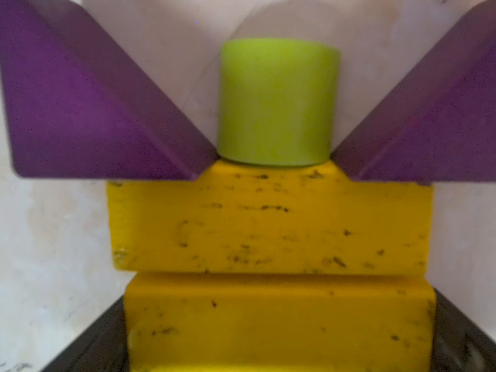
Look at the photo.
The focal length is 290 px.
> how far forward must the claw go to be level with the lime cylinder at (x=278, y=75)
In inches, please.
0.3in
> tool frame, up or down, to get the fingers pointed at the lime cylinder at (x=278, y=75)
up
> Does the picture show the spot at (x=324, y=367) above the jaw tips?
no
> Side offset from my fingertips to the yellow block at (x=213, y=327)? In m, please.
left: 0.016m
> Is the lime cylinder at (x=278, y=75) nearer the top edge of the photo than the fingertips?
yes
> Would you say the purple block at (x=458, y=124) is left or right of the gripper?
right
